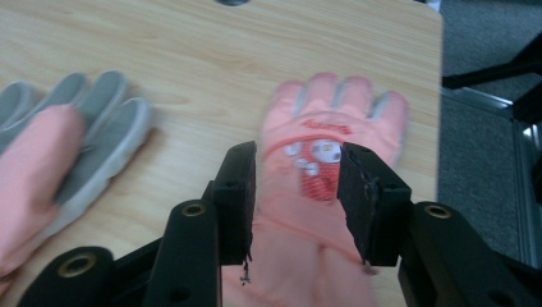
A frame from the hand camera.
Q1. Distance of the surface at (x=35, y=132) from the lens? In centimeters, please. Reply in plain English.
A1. The camera sees the surface at (x=35, y=132) at a depth of 16.3 centimeters.

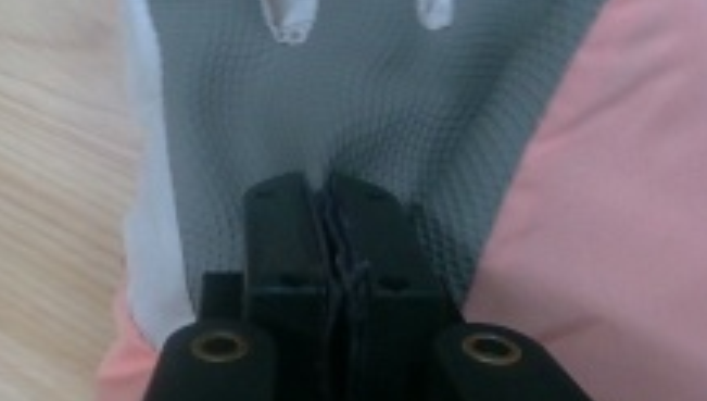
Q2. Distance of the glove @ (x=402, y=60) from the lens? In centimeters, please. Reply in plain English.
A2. The camera sees the glove @ (x=402, y=60) at a depth of 16.5 centimeters.

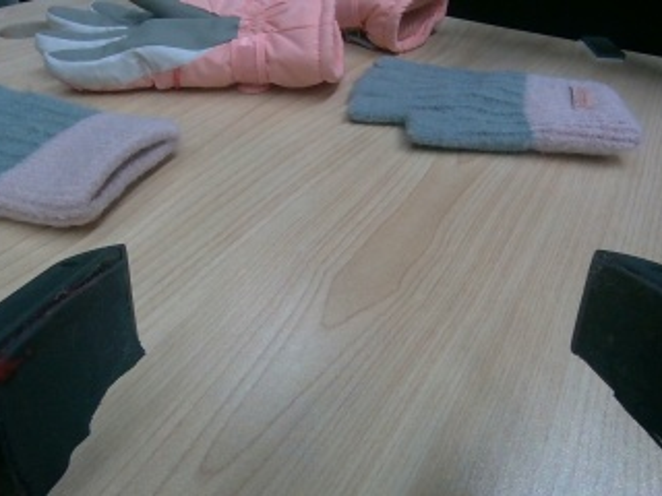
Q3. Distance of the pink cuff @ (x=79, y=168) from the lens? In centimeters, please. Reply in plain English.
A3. The camera sees the pink cuff @ (x=79, y=168) at a depth of 19.4 centimeters.

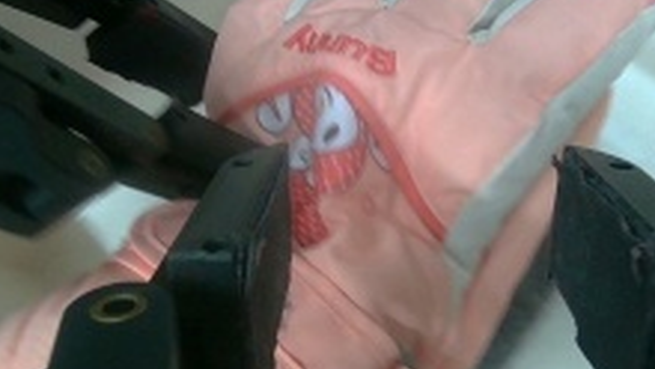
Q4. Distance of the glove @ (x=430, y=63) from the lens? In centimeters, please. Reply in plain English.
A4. The camera sees the glove @ (x=430, y=63) at a depth of 15.0 centimeters.

